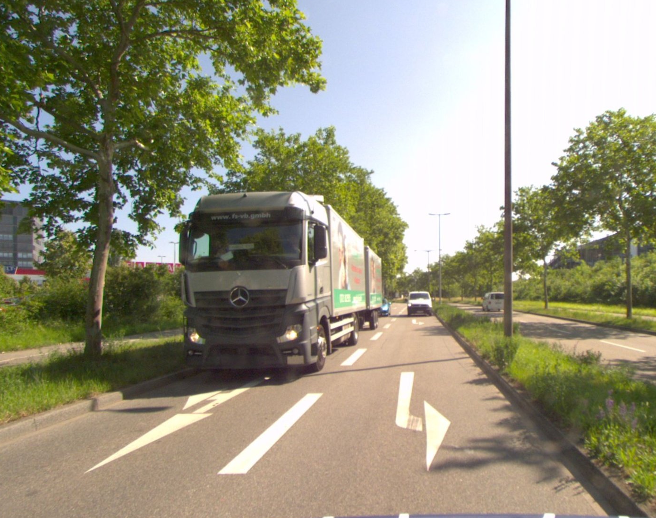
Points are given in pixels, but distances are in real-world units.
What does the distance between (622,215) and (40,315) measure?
28441 millimetres

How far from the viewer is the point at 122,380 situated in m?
8.38

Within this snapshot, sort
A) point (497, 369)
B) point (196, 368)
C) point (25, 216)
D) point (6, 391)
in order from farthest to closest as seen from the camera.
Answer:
1. point (25, 216)
2. point (196, 368)
3. point (497, 369)
4. point (6, 391)

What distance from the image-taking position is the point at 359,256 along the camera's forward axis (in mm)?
14899

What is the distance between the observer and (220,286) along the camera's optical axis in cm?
830

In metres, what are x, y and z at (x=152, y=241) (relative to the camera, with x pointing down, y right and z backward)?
(-0.37, -4.30, -12.07)

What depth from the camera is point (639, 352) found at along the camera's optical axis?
1094cm

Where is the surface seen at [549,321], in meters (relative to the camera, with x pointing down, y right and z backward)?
(3.80, 13.84, -24.52)

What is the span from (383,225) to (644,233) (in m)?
20.0

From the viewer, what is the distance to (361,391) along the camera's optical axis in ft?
24.6

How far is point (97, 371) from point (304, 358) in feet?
10.9

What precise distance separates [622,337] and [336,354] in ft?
37.5

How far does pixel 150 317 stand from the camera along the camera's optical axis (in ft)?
82.5

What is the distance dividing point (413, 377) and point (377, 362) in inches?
89.4

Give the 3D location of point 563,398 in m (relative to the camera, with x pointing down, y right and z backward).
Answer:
(1.62, 2.78, -4.51)

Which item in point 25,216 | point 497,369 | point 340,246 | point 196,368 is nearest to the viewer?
point 497,369

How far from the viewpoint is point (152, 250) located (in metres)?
12.3

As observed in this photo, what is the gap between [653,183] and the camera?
18494 millimetres

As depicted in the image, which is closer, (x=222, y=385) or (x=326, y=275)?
(x=222, y=385)

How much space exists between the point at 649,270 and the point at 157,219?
4657cm

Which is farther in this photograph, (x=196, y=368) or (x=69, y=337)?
(x=69, y=337)

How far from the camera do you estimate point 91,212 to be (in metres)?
12.0
